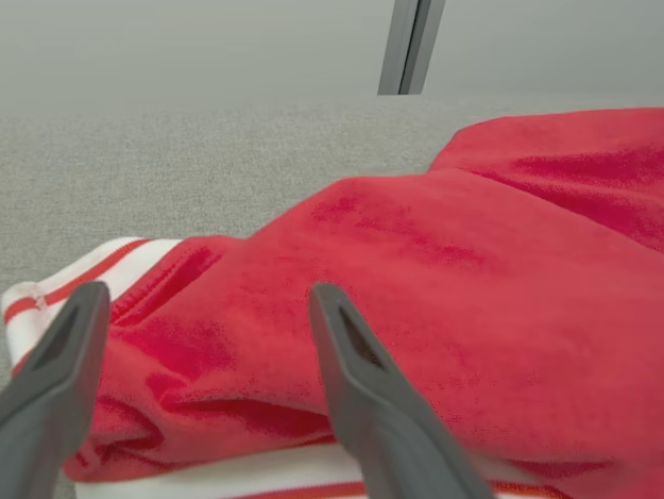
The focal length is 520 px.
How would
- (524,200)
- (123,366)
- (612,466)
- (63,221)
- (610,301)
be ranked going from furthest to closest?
(63,221) > (524,200) > (610,301) > (612,466) > (123,366)

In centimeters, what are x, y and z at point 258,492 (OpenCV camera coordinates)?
(-2.0, 6.9, 14.5)

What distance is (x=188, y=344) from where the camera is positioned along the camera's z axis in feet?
0.411

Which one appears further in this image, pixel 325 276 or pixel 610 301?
pixel 610 301

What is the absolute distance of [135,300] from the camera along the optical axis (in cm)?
14.8

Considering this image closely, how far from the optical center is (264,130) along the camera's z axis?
0.334 m

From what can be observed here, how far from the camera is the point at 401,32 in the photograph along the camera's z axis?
27.03 inches

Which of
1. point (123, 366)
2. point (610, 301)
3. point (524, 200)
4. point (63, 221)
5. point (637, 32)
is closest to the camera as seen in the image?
point (123, 366)

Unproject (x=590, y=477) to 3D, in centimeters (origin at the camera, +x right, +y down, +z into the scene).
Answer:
(6.2, 5.6, 13.9)

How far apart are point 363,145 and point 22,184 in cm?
19.8

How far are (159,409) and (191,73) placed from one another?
611 millimetres

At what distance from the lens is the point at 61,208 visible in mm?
245

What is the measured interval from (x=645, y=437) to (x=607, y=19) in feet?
2.437

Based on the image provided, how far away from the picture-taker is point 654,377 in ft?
0.488

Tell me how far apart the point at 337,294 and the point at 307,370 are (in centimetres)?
2.5

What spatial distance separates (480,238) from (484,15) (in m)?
0.614

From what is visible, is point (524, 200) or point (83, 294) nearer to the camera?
point (83, 294)

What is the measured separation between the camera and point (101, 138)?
0.315m

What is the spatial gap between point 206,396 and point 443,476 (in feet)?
0.207

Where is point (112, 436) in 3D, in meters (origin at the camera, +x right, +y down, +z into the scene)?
(-0.053, 0.046, 0.119)

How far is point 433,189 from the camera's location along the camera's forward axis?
18.2 centimetres

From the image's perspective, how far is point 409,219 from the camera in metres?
0.160

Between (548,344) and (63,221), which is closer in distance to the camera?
(548,344)
